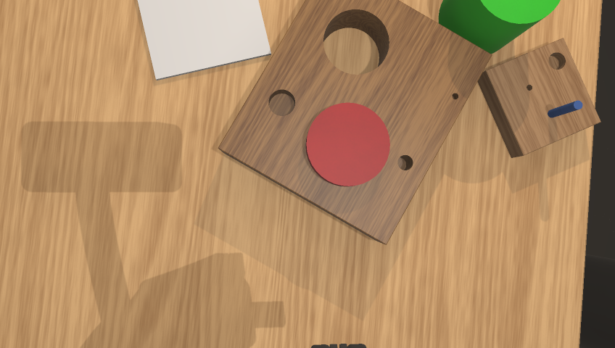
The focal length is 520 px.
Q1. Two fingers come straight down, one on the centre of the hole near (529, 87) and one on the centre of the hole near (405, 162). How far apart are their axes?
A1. 10.5 cm.

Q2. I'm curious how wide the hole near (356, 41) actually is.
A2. 4.3 cm.

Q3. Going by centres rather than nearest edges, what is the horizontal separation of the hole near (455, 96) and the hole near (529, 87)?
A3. 5.8 cm.

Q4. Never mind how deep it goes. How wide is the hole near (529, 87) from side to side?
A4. 0.4 cm.

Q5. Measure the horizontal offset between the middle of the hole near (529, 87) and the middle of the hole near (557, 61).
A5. 2.7 cm.

